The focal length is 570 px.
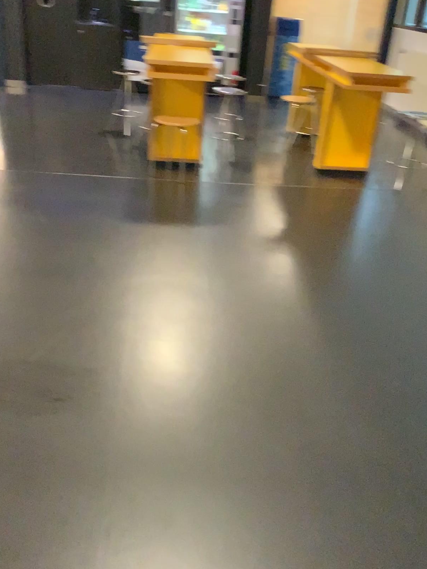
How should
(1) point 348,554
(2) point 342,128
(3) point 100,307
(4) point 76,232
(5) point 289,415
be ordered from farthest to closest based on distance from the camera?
(2) point 342,128
(4) point 76,232
(3) point 100,307
(5) point 289,415
(1) point 348,554

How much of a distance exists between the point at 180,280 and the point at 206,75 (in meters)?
2.32

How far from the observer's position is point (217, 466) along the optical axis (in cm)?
184

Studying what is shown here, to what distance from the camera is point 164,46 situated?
4.51 metres

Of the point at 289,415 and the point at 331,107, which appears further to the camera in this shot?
the point at 331,107

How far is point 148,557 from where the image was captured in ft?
5.04

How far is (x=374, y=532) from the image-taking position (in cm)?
166

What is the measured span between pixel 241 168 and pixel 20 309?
2.80m

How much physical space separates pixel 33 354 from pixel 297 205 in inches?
97.8

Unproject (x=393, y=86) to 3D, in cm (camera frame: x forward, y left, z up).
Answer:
(448, -142, 157)

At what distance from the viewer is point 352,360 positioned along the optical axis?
2.46 meters

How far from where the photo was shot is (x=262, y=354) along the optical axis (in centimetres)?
245

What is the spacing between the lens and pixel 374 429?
81.3 inches

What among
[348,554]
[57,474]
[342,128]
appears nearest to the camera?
[348,554]

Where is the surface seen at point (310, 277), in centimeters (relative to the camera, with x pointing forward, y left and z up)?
(315, -54, 4)

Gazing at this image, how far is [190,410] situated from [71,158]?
3.40 m

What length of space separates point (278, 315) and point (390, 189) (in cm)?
242

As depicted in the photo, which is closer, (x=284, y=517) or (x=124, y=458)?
(x=284, y=517)

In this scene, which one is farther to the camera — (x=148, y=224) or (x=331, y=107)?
(x=331, y=107)

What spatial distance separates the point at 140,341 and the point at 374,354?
40.7 inches

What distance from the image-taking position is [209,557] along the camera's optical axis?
155cm

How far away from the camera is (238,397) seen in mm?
2174

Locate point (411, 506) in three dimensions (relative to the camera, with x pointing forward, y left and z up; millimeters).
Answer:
(1760, -613, -687)
